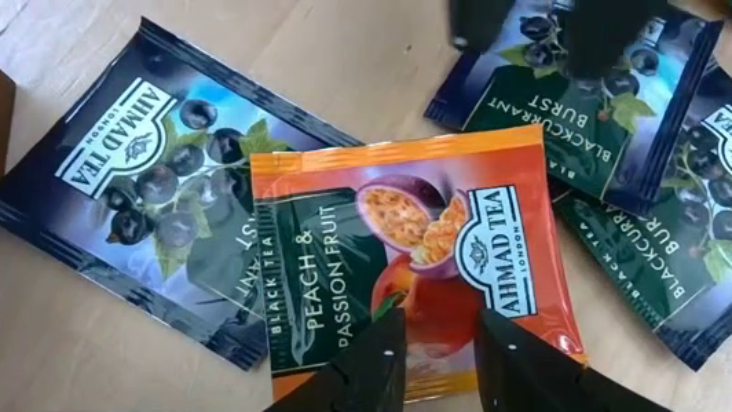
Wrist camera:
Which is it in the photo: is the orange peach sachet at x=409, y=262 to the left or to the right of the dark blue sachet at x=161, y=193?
right
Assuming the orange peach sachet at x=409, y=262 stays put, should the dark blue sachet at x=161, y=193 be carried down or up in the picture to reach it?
down
